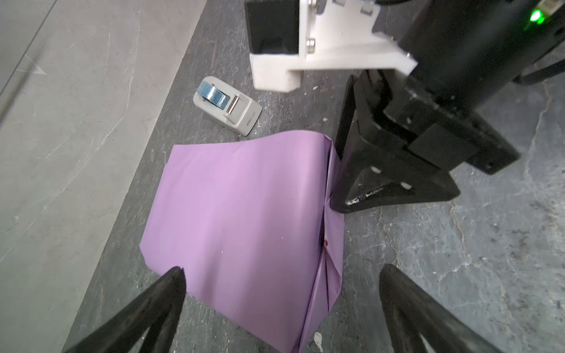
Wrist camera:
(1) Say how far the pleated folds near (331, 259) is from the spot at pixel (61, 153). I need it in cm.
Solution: 56.2 centimetres
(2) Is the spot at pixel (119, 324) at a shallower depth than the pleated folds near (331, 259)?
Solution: yep
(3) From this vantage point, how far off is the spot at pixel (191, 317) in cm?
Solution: 25.6 centimetres
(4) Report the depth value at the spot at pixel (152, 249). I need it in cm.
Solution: 20.8 centimetres
